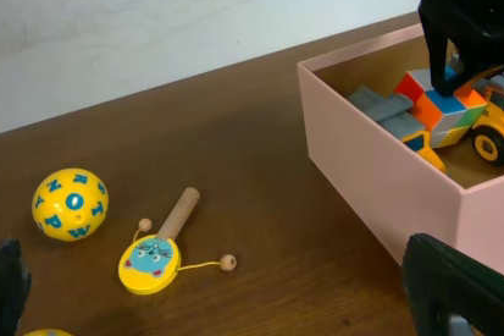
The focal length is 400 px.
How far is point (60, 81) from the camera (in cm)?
59.0
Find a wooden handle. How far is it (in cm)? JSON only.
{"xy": [181, 213], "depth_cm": 34.6}
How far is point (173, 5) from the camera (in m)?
0.57
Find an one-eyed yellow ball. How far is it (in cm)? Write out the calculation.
Position in the image: (72, 194)
Endpoints: (43, 231), (96, 177)
Span in pixels = √((96 - 43)² + (231 - 177)²) = 76 px
True span ≈ 6.1 cm
Distance from the camera = focal length × true span / span in pixels = 400 × 6.1 / 76 = 32.1 cm
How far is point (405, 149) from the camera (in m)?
0.22
